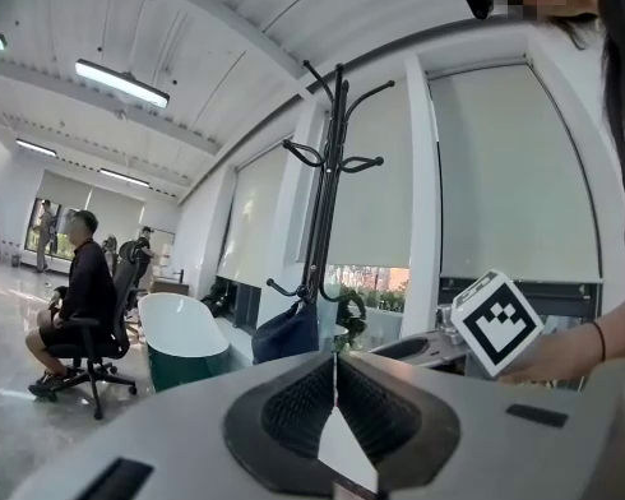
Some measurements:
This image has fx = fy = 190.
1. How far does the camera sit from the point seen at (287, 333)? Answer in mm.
386 millimetres
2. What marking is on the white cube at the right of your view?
It has a black-and-white square marker pattern, like a fiducial tag.
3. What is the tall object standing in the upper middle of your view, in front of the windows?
It is a dark coat rack with curved hooks.
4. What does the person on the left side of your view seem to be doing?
Sitting in an office chair
